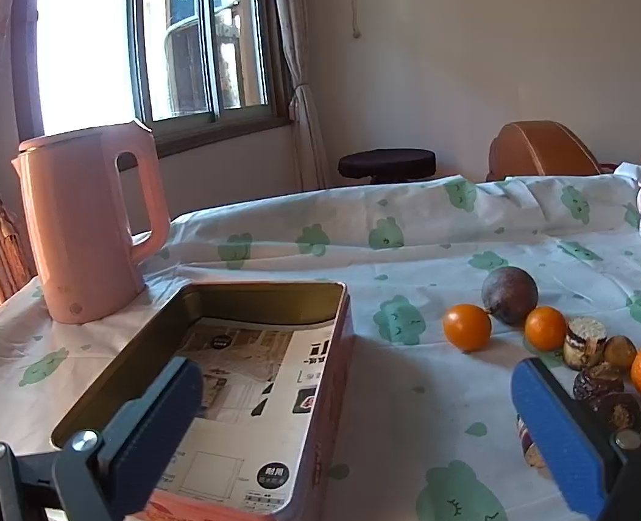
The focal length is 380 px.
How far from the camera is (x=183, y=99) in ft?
5.216

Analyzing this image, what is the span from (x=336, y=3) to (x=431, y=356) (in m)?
2.713

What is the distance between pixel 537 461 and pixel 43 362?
1.398 feet

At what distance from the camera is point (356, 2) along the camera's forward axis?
2.157 metres

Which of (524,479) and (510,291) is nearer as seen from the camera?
(524,479)

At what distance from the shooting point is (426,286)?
353 mm

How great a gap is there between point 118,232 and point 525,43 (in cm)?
257.8

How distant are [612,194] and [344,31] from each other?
7.869 feet

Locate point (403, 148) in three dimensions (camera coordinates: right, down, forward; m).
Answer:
(0.571, -0.779, 2.469)

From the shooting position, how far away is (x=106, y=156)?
362 millimetres

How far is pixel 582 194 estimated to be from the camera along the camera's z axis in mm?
438

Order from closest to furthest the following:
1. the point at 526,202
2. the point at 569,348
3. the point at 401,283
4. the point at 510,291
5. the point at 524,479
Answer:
the point at 524,479, the point at 569,348, the point at 510,291, the point at 401,283, the point at 526,202

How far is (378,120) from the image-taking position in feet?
8.044

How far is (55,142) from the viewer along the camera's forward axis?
0.308 metres

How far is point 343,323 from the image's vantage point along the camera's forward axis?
25.4 cm

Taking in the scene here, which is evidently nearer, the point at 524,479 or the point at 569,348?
the point at 524,479

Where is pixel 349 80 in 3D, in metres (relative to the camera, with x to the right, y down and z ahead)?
(0.183, -1.269, 2.403)

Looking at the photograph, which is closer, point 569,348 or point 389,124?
point 569,348

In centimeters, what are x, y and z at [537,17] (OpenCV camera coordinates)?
(139.5, -162.6, 176.6)

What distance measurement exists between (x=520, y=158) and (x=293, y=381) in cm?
151.7

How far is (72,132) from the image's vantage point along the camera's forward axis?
0.318 metres

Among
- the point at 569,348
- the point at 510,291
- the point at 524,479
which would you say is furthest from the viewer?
the point at 510,291

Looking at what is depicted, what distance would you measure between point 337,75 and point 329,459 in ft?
8.683
